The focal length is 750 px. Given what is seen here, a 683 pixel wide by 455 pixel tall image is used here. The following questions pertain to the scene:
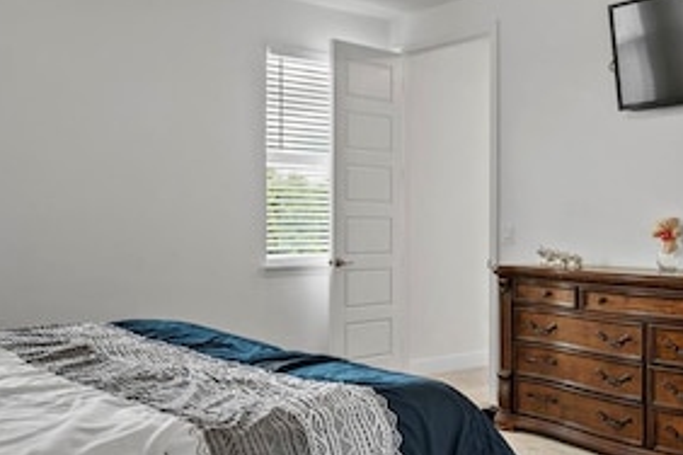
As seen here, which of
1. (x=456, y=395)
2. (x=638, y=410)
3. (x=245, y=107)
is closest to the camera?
(x=456, y=395)

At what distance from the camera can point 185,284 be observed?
446cm

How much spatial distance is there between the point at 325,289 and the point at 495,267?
1133 millimetres

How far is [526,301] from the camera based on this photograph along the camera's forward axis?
4.52 m

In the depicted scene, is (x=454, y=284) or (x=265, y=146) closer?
(x=265, y=146)

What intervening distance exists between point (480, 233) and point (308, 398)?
5001 mm

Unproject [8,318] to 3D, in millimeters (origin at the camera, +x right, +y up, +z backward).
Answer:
(-1726, -478, -3630)

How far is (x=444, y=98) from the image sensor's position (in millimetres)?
6273

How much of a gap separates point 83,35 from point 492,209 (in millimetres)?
2833

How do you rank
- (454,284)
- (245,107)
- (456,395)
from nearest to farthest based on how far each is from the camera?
(456,395) < (245,107) < (454,284)

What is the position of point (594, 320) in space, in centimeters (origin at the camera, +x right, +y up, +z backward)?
(124, -47, -423)

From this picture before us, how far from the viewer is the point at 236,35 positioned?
4746 millimetres

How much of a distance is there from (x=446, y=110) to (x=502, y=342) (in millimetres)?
2322

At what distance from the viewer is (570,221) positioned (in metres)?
4.83

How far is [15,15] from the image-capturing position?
12.0 feet

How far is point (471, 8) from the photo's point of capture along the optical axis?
17.4 feet

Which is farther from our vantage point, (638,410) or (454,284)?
(454,284)

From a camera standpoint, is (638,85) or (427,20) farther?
(427,20)

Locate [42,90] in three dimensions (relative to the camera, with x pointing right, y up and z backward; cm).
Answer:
(-161, 74, -377)

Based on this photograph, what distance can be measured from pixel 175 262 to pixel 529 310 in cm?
201

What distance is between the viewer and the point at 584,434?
14.0ft

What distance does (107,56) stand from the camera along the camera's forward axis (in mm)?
4075

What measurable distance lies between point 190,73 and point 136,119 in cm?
49
